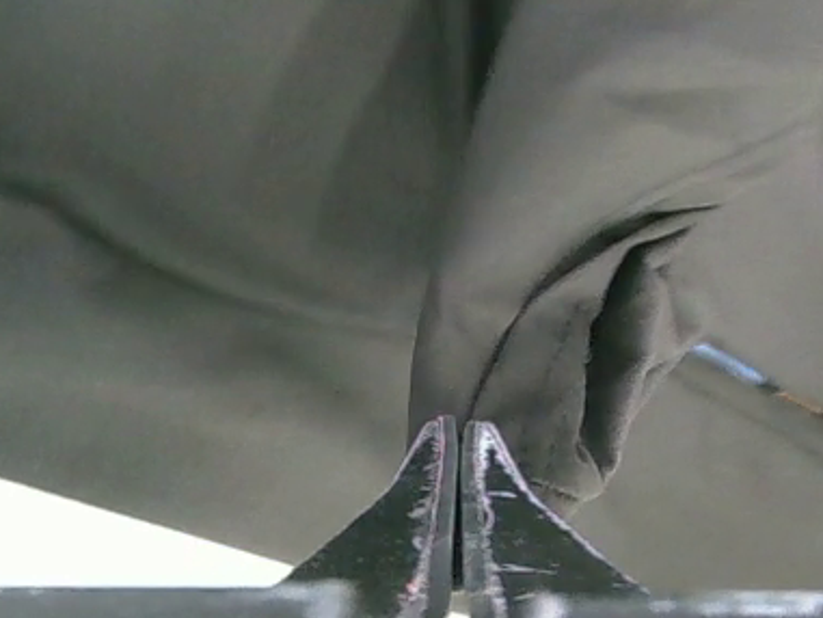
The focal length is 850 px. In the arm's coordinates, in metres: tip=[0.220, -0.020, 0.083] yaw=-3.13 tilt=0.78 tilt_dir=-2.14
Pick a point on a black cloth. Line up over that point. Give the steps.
Black cloth: at (217, 148)
Spot straight below the gripper: (324, 350)
Gap right in the picture ~ -0.022 m
Gap up in the picture ~ 0.049 m
Picture right, in the arm's axes = (cos(yaw), sin(yaw)) = (cos(-3.13), sin(-3.13)) = (-1.000, -0.012)
Picture up, in the arm's axes = (-sin(yaw), cos(yaw)) = (0.012, -1.000)
Move = gap right * picture right + gap up * picture up = -0.022 * (-1.000, -0.012) + 0.049 * (0.012, -1.000) = (0.023, -0.049) m
Goal = tip + move = (0.220, -0.020) + (0.023, -0.049) = (0.243, -0.069) m
Length of the move = sqrt(0.023**2 + (-0.049)**2) = 0.054 m
Lined up to begin with (within 0.02 m)? 0.054 >= 0.02, so no
